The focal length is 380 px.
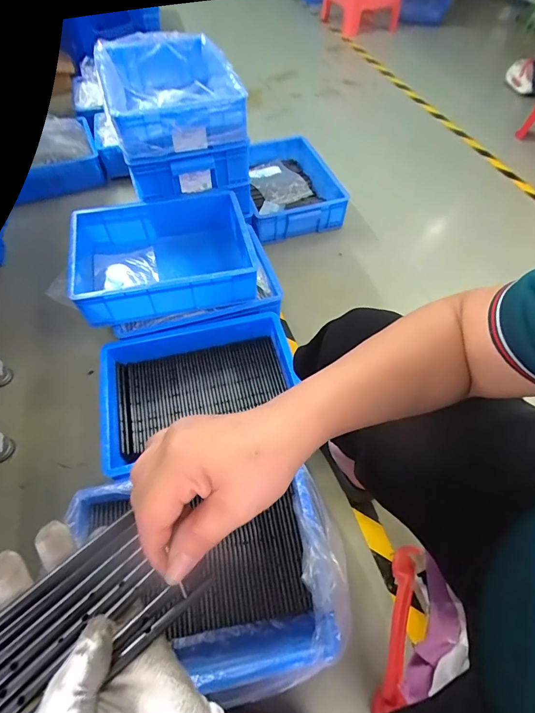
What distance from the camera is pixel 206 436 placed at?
0.739 feet

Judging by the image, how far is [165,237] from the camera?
1.066 metres

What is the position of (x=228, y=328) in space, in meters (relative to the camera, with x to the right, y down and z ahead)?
(-0.095, -0.068, 0.923)

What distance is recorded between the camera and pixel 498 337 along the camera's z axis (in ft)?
0.913

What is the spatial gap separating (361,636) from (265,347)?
0.613 meters

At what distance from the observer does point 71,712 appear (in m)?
0.176

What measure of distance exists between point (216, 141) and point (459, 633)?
1.088m

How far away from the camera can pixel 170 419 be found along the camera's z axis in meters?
0.843

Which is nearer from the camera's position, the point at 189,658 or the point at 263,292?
the point at 189,658

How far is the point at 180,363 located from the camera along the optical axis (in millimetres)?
915

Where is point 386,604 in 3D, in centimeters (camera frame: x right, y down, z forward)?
(21.0, 44.0, 66.8)

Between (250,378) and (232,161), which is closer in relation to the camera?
(250,378)

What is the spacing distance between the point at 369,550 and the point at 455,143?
2028 millimetres

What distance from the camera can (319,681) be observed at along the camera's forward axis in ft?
2.014

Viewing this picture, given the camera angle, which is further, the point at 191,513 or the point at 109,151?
the point at 109,151

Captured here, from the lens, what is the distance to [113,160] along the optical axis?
1.449 metres

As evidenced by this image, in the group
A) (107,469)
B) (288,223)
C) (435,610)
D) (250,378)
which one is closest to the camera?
(435,610)

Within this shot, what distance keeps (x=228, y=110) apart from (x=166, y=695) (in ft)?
3.506

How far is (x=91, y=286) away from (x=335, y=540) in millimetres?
799

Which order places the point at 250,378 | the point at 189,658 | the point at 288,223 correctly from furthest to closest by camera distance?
1. the point at 288,223
2. the point at 250,378
3. the point at 189,658

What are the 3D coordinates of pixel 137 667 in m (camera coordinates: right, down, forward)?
(-0.072, 0.173, 0.210)

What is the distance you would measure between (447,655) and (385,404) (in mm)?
347

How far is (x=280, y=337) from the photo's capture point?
88.1cm
